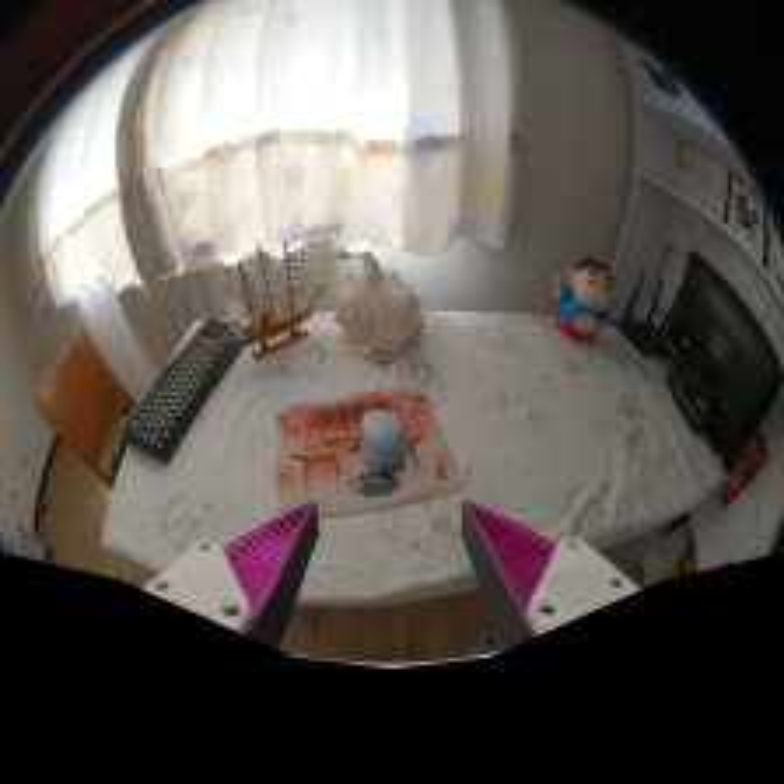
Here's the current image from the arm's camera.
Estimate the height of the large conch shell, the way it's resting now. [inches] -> It stands 5.4 inches high.
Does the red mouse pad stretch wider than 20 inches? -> No.
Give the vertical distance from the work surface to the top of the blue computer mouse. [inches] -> It reaches 2.2 inches.
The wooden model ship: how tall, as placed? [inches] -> I'd say 6.2 inches.
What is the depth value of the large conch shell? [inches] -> Looks like 21.7 inches.
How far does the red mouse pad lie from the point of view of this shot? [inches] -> The depth is 18.1 inches.
